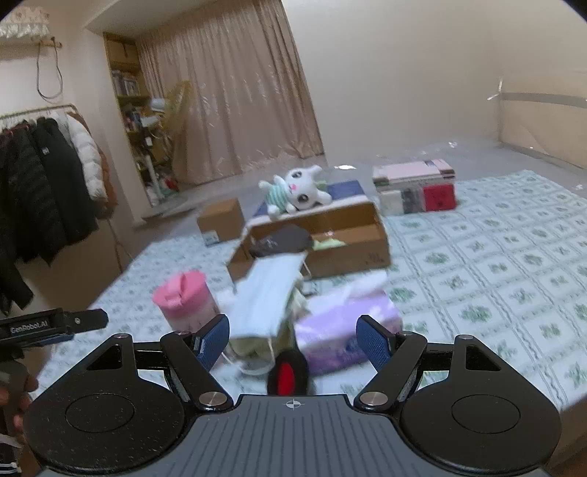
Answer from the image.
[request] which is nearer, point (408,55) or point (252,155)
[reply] Point (408,55).
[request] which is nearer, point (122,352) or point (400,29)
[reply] Point (122,352).
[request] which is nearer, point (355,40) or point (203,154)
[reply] Point (355,40).
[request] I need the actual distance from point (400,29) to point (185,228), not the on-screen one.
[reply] Approx. 162.6 centimetres.
